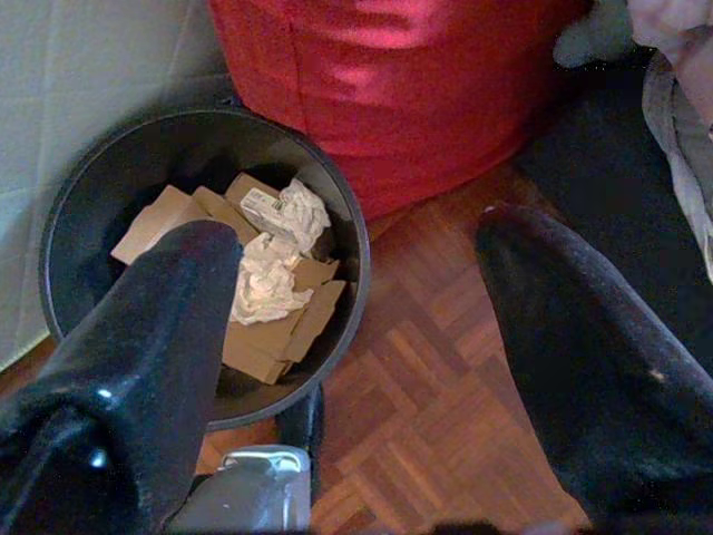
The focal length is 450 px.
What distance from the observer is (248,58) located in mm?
306

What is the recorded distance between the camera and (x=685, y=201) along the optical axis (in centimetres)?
41.3

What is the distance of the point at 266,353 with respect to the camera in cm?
49.1

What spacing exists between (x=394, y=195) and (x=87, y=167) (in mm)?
338

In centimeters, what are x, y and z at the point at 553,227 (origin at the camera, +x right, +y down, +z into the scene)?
(3.4, -0.6, 7.8)

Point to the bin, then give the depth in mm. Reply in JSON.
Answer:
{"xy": [90, 241], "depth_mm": 450}

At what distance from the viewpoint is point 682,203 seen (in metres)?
0.418

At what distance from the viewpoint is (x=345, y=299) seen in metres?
0.479

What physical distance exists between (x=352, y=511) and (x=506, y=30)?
589 mm

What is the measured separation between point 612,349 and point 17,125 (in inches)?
16.62

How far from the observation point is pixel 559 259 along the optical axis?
0.233ft

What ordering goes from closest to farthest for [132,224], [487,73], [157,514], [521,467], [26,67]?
[157,514], [26,67], [487,73], [132,224], [521,467]

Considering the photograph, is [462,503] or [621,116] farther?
[462,503]

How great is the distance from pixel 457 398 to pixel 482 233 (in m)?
0.563

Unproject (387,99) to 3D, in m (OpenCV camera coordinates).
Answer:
(0.025, -0.130, 0.364)

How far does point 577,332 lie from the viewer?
6.6 centimetres

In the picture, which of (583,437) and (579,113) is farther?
(579,113)

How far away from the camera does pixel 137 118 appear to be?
16.83 inches
